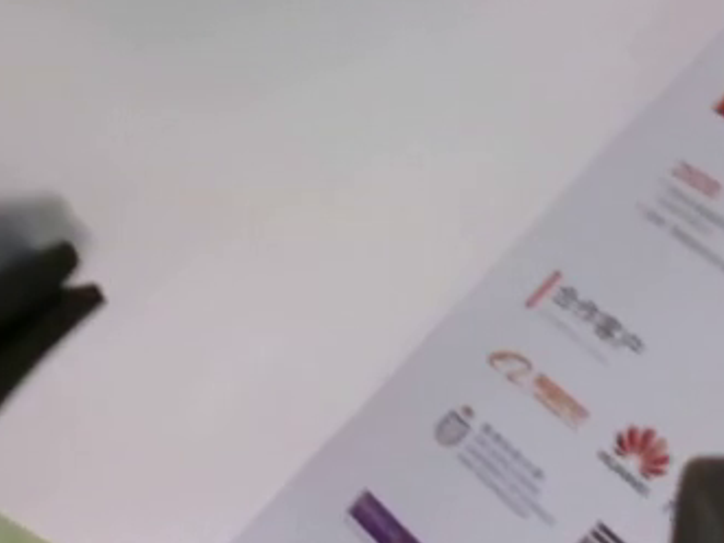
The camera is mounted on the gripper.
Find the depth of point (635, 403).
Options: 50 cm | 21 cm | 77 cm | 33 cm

33 cm

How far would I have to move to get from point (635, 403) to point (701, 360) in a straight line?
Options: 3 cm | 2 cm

2 cm

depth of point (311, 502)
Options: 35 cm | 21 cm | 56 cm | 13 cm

35 cm

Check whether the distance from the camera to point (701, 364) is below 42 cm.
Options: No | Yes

Yes

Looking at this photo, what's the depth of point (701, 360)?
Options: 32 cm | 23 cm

32 cm

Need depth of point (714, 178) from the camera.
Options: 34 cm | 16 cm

34 cm

